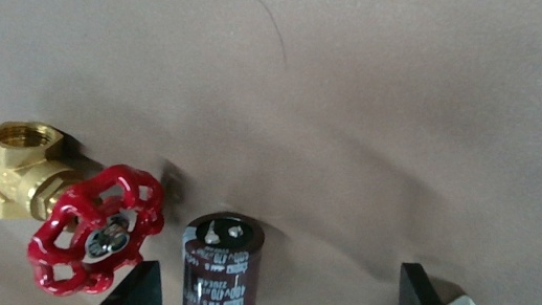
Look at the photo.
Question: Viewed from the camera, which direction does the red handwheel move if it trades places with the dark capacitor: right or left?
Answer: right

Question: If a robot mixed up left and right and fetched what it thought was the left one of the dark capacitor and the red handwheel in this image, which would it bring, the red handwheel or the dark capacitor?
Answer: the dark capacitor

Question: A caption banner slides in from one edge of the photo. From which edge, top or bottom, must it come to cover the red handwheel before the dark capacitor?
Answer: top

